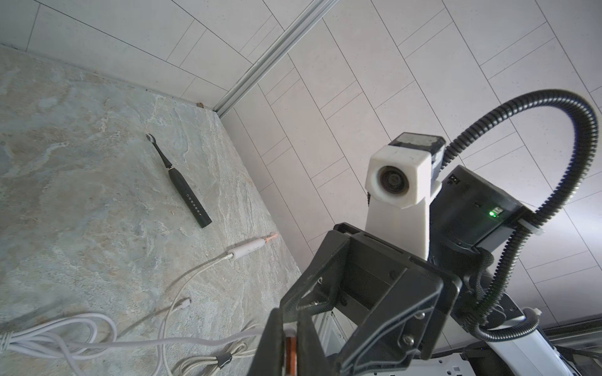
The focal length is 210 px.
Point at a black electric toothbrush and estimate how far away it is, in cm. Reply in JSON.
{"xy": [184, 187], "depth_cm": 43.9}
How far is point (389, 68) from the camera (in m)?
0.565
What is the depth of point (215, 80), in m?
0.627
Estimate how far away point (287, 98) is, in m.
0.667
